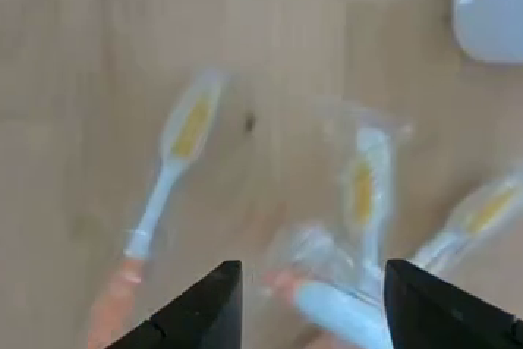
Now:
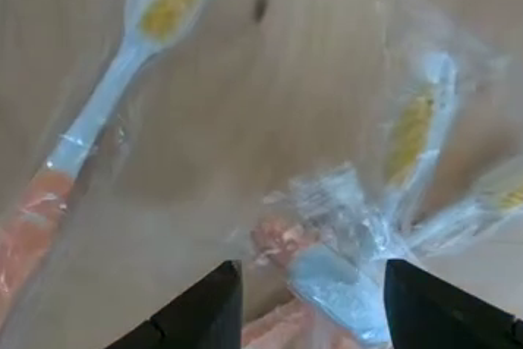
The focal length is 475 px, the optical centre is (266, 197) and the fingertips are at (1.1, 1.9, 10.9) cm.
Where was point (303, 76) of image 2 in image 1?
[289, 164]
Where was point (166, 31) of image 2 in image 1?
[189, 151]
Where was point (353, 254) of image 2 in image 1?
[346, 286]
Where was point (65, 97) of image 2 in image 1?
[131, 206]
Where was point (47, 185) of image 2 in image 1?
[126, 266]
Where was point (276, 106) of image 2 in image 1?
[274, 186]
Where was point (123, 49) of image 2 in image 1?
[164, 168]
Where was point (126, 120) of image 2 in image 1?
[172, 215]
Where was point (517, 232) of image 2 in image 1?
[498, 246]
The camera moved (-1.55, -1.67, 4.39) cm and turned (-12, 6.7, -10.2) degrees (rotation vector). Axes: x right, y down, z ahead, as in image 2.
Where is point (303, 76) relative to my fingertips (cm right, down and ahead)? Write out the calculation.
Match in image 1: (289, 164)
Lens distortion: small
With the camera's turn undone = (289, 164) rotated by (12, -6.7, 10.2) degrees = (248, 61)
Parallax in x = 248 − 303 = -55 px
Pixels from centre = 248 − 266 = -18 px
Depth = (focal length × move right − pixels from centre × move ahead) / parallax = (475 × (-1.55) − (-18) × 4.39) / (-55) = (-736.25 − (-79.02)) / (-55) = -657.23 / (-55) = 11.9 cm
Right of the camera = (x − centre x) × depth / focal length = (303 − 266) × 11.9 / 475 = 0.9 cm
Down from the camera = (y − centre y) × depth / focal length = (76 − 197) × 11.9 / 475 = -3.0 cm
From the fingertips = (right, down, depth) − fingertips = (0.9, -3.0, 11.9) − (1.1, 1.9, 10.9) = (-0.2, -4.9, 1.0) cm
Would the fingertips close on that exact spot? no
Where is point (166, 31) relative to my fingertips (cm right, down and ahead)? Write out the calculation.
Match in image 1: (189, 151)
Lens distortion: small
With the camera's turn undone = (189, 151) rotated by (12, -6.7, 10.2) degrees = (145, 25)
Parallax in x = 145 − 166 = -21 px
Pixels from centre = 145 − 266 = -121 px
Depth = (focal length × move right − pixels from centre × move ahead) / parallax = (475 × (-1.55) − (-121) × 4.39) / (-21) = (-736.25 − (-531.19)) / (-21) = -205.06 / (-21) = 9.8 cm
Right of the camera = (x − centre x) × depth / focal length = (166 − 266) × 9.8 / 475 = -2.1 cm
Down from the camera = (y − centre y) × depth / focal length = (31 − 197) × 9.8 / 475 = -3.4 cm
From the fingertips = (right, down, depth) − fingertips = (-2.1, -3.4, 9.8) − (1.1, 1.9, 10.9) = (-3.2, -5.3, -1.1) cm
Would the fingertips close on that exact spot? no
